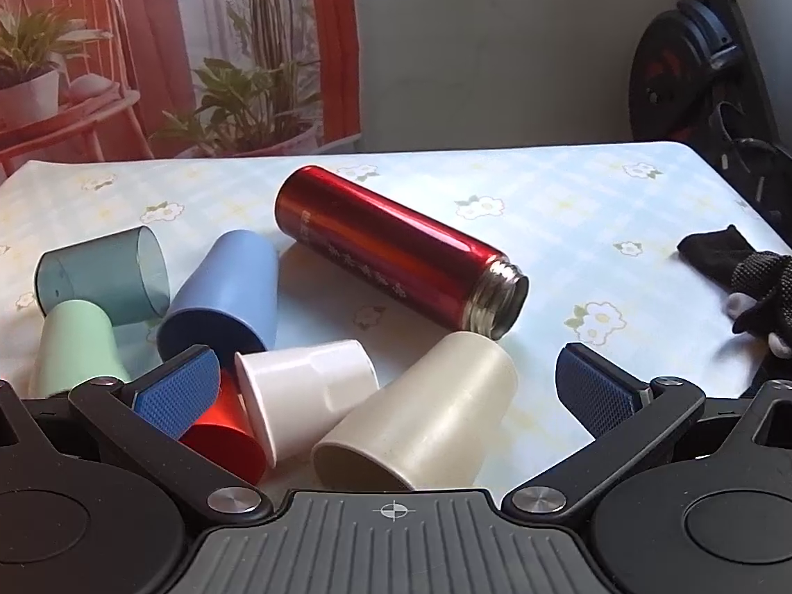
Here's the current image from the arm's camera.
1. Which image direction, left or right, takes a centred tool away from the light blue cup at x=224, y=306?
right
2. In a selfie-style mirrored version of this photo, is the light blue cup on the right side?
yes
